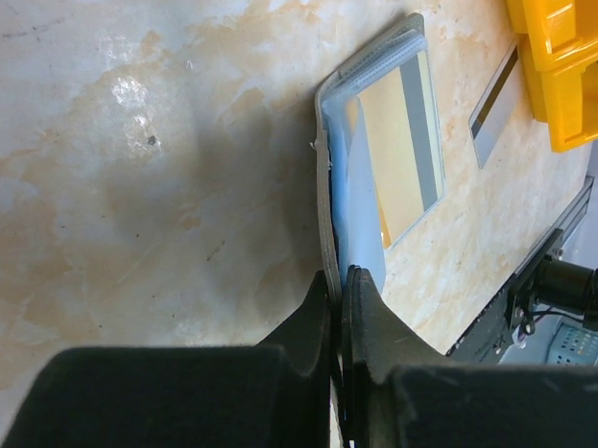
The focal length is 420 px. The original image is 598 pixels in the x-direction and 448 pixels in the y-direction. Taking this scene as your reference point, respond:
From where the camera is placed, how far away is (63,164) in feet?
0.364

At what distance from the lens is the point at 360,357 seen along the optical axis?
75mm

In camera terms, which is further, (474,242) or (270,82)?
(474,242)

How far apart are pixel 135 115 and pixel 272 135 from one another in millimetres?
50

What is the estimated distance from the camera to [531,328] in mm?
512

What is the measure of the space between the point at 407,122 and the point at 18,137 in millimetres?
151

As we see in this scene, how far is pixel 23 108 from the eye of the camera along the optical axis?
0.335ft

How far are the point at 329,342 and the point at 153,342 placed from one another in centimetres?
8.1

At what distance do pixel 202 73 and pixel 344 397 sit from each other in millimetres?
101

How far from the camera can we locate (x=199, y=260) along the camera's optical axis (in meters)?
0.147

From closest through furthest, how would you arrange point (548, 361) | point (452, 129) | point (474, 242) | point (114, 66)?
point (114, 66)
point (452, 129)
point (474, 242)
point (548, 361)

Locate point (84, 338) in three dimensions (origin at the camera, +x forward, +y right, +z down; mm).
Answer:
(126, -61, 33)

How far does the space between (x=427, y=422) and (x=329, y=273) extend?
0.093m

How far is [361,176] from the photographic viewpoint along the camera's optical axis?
180mm

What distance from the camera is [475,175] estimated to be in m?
0.304

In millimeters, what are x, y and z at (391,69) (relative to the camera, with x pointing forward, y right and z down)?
(176, 40, -67)

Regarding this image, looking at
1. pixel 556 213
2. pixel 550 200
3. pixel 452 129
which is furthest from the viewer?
pixel 556 213

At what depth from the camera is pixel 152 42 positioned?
0.118 m

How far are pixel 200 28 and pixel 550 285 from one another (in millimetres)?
519

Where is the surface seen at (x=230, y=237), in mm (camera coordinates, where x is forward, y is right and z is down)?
(154, -24, 5)

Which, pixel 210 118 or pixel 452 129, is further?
pixel 452 129

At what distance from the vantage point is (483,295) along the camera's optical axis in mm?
398
